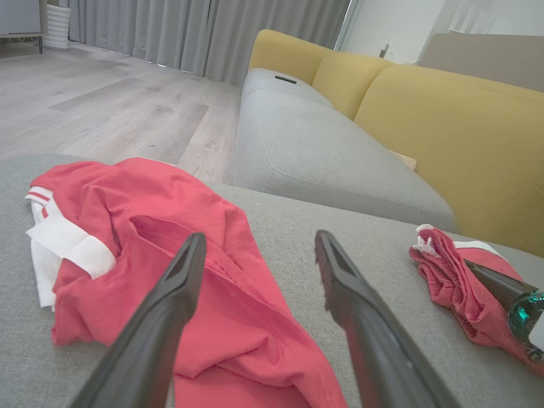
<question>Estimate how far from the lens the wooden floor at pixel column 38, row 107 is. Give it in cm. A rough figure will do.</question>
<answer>approximately 130 centimeters</answer>
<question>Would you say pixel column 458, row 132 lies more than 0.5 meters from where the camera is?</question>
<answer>yes</answer>
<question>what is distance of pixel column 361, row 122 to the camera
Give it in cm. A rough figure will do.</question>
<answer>approximately 154 centimeters</answer>
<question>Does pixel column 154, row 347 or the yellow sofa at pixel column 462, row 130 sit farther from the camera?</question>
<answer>the yellow sofa at pixel column 462, row 130</answer>
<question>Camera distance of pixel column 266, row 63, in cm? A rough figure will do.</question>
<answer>approximately 265 centimeters</answer>
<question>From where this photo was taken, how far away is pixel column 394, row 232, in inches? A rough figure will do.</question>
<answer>approximately 17 inches</answer>
